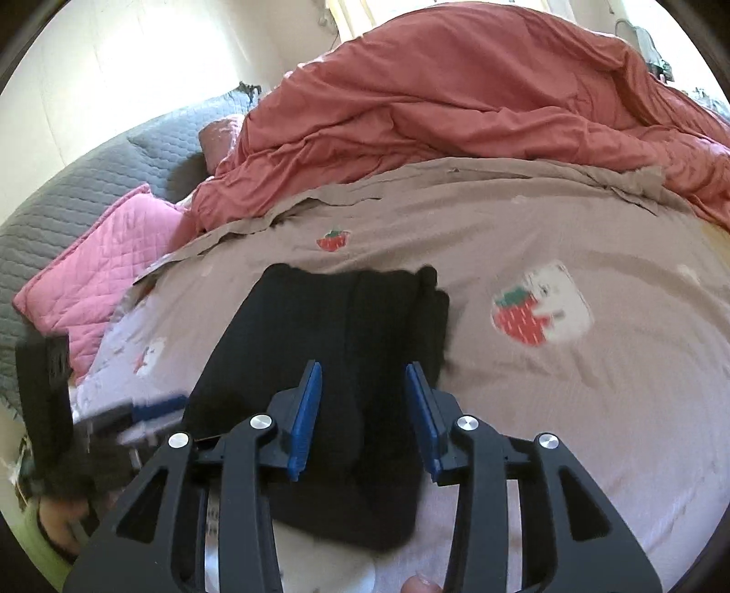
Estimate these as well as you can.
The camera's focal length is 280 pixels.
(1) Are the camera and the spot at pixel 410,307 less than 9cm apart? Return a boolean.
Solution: False
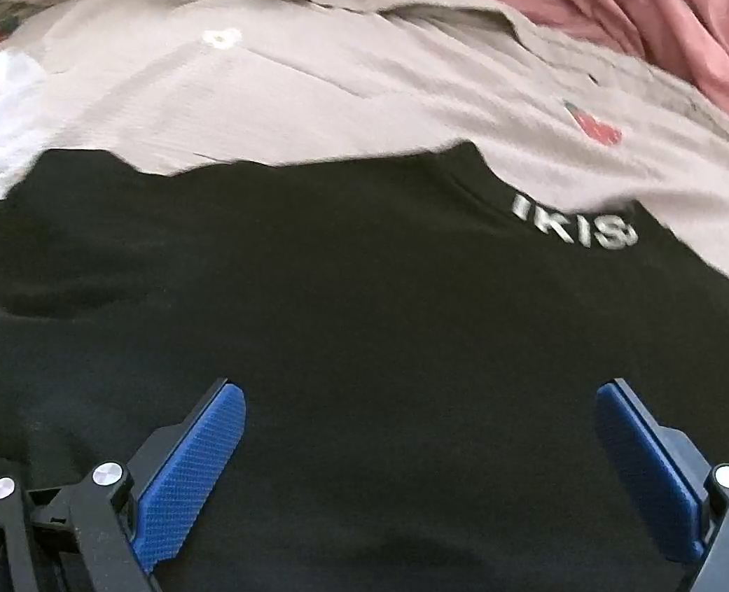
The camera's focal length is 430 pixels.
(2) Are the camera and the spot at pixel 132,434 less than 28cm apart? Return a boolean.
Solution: True
